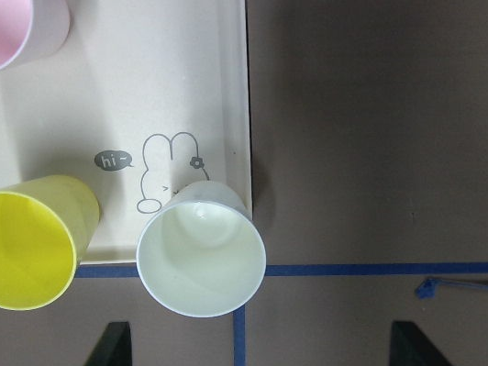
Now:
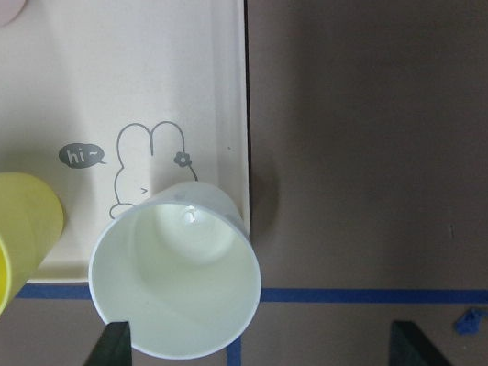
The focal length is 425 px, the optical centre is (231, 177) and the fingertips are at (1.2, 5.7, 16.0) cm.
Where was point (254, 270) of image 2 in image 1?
[260, 249]
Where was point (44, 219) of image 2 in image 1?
[89, 213]
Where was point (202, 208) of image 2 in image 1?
[216, 203]
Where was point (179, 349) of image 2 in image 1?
[201, 310]
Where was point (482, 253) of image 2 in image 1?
[435, 234]
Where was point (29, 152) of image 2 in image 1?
[70, 158]
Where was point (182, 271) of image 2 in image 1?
[201, 252]
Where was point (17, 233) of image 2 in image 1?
[77, 225]
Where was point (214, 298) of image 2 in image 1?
[227, 273]
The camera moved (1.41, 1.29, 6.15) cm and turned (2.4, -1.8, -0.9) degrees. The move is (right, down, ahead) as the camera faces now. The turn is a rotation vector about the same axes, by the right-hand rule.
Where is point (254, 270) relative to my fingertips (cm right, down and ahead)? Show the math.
Same point in image 1: (260, 249)
Lens distortion: small
With the camera's turn undone = (260, 249) rotated by (-2.4, 1.8, 0.9) degrees = (272, 268)
Parallax in x = 272 - 254 = 18 px
Pixels from centre = 272 - 231 = 41 px
Depth = (focal length * move right - pixels from centre * move ahead) / parallax = (425 * 1.41 - 41 * 6.15) / 18 = (599.25 - 252.15) / 18 = 347.1 / 18 = 19.3 cm
Right of the camera = (x - centre x) * depth / focal length = (254 - 231) * 19.3 / 425 = 1.0 cm
Down from the camera = (y - centre y) * depth / focal length = (270 - 177) * 19.3 / 425 = 4.2 cm
From the fingertips = (right, down, depth) - fingertips = (1.0, 4.2, 19.3) - (1.2, 5.7, 16.0) = (-0.2, -1.5, 3.3) cm
Between the fingers? no
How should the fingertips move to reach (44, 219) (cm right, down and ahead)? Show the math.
Same point in image 1: (89, 213)
Lens distortion: small
With the camera's turn undone = (89, 213) rotated by (-2.4, 1.8, 0.9) degrees = (102, 228)
Parallax in x = 102 - 44 = 58 px
Pixels from centre = 102 - 231 = -129 px
Depth = (focal length * move right - pixels from centre * move ahead) / parallax = (425 * 1.41 - (-129) * 6.15) / 58 = (599.25 - (-793.35)) / 58 = 1392.6 / 58 = 24.0 cm
Right of the camera = (x - centre x) * depth / focal length = (44 - 231) * 24.0 / 425 = -10.6 cm
Down from the camera = (y - centre y) * depth / focal length = (219 - 177) * 24.0 / 425 = 2.4 cm
From the fingertips = (right, down, depth) - fingertips = (-10.6, 2.4, 24.0) - (1.2, 5.7, 16.0) = (-11.8, -3.3, 8.0) cm
Between the fingers? no
